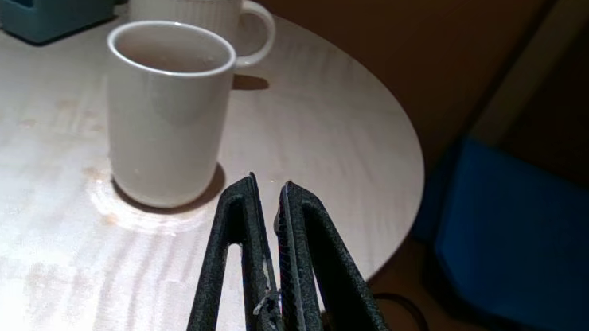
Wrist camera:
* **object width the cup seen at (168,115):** 0.07 metres
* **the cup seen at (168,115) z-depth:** 0.28 metres
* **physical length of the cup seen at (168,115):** 0.12 metres
